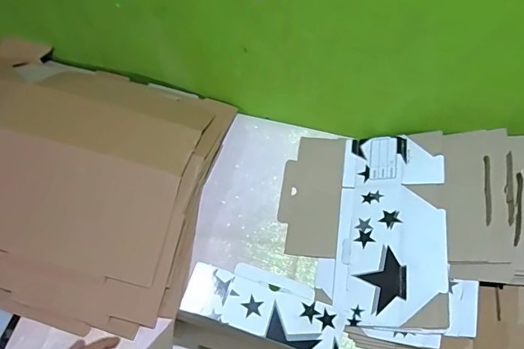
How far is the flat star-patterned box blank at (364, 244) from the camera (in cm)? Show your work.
Edges: (365, 138), (367, 329)
Physical span ≈ 34.7 cm
Apparent span = √((367 - 365)² + (329 - 138)²) = 191 px
Focal length ≈ 430 px
Depth = focal length · physical span / apparent span = 430 · 34.7 / 191 = 78.1 cm
